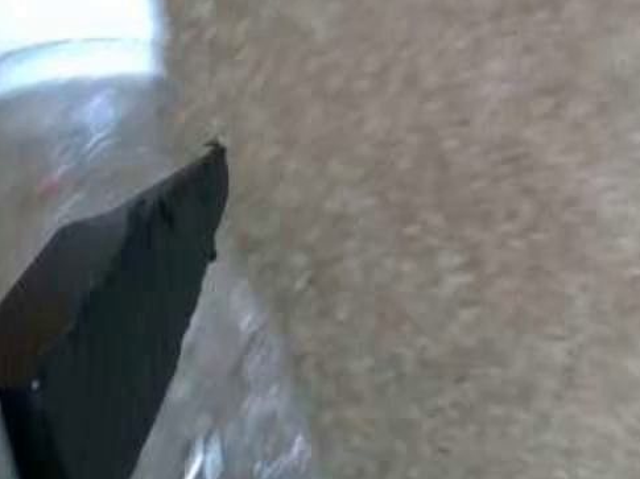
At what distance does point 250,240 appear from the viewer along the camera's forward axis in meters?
0.176

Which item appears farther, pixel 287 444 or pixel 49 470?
pixel 287 444

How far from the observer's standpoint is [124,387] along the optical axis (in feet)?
0.313

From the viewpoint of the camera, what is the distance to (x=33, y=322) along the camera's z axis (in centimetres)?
8.5

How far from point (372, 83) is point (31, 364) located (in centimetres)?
11.7

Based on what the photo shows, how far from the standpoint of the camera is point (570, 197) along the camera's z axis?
0.189m

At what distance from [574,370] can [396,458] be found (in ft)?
0.196

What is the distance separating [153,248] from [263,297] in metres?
0.075

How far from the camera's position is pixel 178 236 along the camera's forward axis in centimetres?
11.3

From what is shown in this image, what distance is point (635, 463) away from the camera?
20.0cm

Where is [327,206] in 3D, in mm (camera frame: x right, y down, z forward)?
(3, -7, 178)

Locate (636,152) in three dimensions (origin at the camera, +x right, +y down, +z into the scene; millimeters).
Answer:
(101, -21, 191)

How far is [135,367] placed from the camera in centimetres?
9.9

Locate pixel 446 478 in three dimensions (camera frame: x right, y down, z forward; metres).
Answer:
(0.038, 0.053, 0.190)

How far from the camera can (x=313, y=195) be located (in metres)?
0.177

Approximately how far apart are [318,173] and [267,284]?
1.02 inches

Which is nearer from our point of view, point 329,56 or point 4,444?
point 4,444

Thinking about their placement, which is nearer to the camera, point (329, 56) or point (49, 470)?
point (49, 470)

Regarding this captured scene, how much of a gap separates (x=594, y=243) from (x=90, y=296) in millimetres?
154

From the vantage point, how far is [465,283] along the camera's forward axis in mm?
186

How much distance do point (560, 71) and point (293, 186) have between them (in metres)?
0.084
